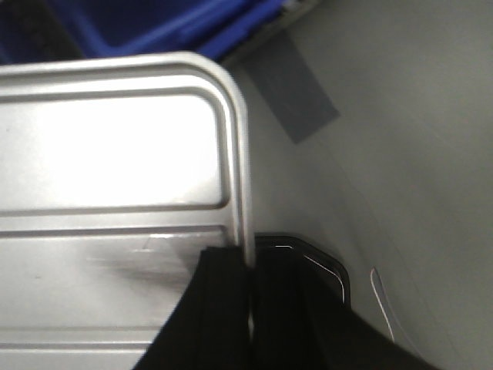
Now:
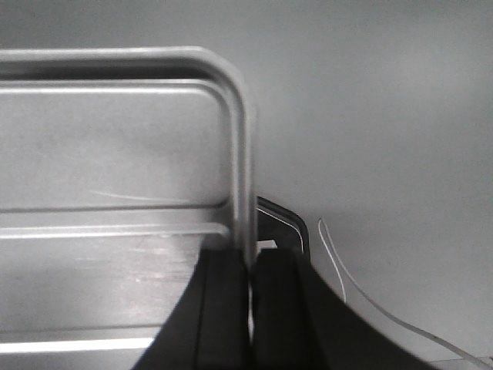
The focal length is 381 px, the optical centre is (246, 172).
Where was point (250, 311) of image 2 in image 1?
on the gripper
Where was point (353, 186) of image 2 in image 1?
[409, 242]
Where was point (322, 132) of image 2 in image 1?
[378, 182]
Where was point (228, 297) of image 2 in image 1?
on the gripper
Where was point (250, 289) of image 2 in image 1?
on the gripper
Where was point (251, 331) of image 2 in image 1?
on the gripper
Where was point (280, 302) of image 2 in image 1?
on the gripper
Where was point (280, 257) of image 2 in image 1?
on the gripper
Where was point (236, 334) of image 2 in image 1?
on the gripper
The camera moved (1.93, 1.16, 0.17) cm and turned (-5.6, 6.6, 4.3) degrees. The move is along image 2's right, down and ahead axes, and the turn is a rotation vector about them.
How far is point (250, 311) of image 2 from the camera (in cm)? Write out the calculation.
In image 1: it moves with the camera, so can't triangulate
Estimated depth ~ 9.1 cm
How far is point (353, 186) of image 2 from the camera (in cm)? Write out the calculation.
In image 1: (409, 242)
Lens distortion: small
With the camera's turn undone = (409, 242) rotated by (5.6, -6.6, -4.3) degrees = (361, 192)
Parallax in x = 361 - 353 = 8 px, too small to triangulate
Estimated depth ~ 99.1 cm
